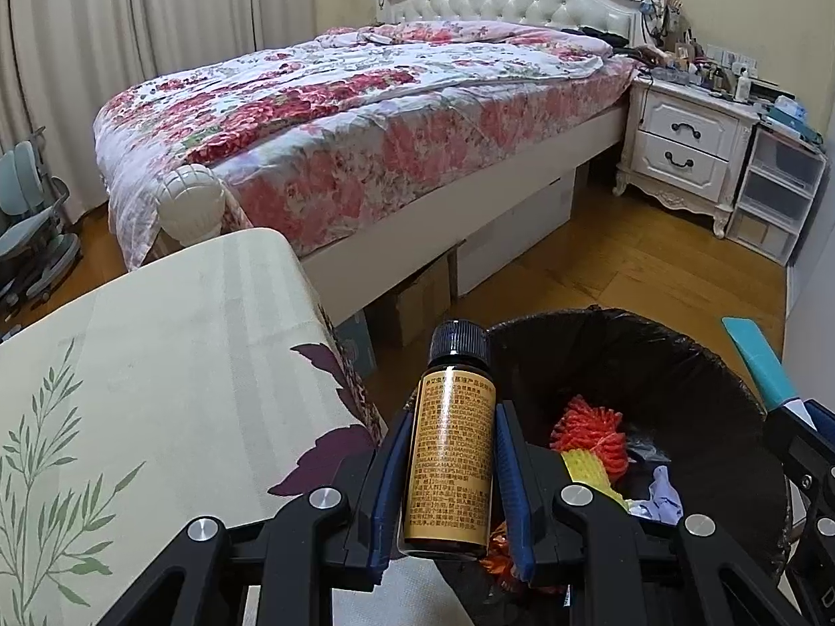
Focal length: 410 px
- true width of the small brown bottle at (x=449, y=480): 2 cm
